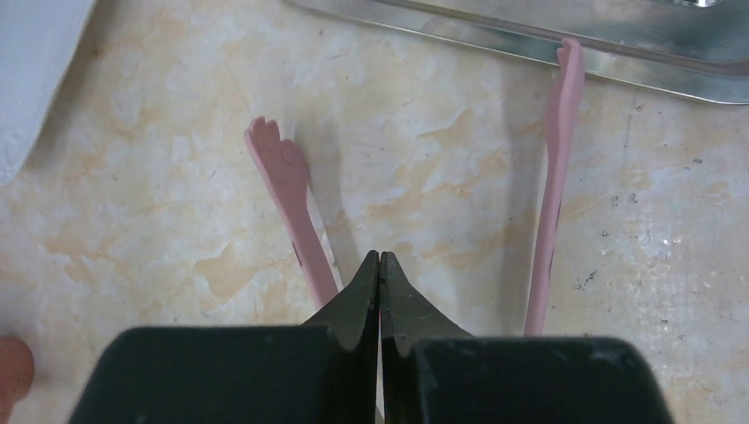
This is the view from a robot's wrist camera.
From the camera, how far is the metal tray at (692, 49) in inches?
6.2

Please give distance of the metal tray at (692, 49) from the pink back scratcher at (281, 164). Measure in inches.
7.4

